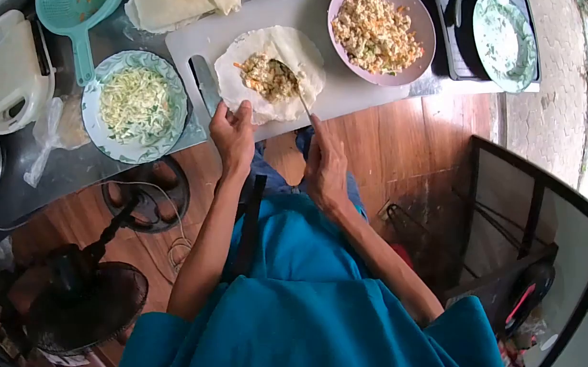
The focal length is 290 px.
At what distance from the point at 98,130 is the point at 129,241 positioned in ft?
4.128

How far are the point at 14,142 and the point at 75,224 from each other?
1.205 metres

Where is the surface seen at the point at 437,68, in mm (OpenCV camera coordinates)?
(298, -233, 509)

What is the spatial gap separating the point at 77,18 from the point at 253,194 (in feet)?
1.628

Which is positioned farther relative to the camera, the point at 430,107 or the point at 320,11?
the point at 430,107

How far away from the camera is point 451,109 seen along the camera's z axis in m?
1.306

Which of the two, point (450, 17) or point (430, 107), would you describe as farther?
point (430, 107)

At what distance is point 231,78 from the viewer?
0.477 m

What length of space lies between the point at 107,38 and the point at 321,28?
0.443m

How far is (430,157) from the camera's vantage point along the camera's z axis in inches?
55.57

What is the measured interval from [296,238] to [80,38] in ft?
1.615

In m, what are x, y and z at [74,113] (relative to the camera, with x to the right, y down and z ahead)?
(-0.396, -0.147, 0.423)

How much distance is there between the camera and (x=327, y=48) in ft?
1.597

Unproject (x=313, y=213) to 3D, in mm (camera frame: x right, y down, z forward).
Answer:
(34, 50, 492)

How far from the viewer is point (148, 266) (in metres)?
1.525

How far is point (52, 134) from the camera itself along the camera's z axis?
0.373 meters

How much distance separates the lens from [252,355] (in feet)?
0.795

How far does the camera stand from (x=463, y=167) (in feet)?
4.814

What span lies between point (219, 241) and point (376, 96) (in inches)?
14.91

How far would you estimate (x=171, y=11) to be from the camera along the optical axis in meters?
0.396
